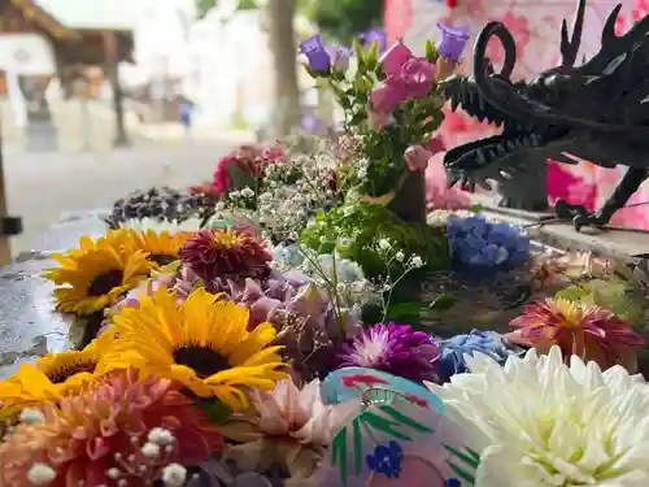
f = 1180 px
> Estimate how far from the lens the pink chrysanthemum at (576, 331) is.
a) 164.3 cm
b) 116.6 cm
b
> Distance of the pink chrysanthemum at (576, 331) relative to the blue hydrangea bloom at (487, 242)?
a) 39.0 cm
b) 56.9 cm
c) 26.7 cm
a
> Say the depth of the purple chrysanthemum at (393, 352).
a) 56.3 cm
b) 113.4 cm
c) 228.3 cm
b
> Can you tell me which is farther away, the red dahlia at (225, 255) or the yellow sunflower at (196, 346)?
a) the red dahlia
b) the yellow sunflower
a
